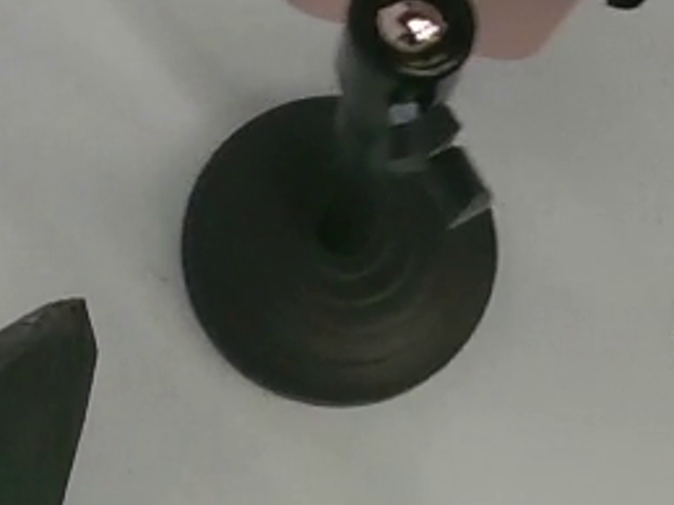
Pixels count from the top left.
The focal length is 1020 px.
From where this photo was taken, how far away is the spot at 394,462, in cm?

About 35.1 cm

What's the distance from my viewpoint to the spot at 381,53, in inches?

About 7.9 in

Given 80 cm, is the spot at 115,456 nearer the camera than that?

Yes

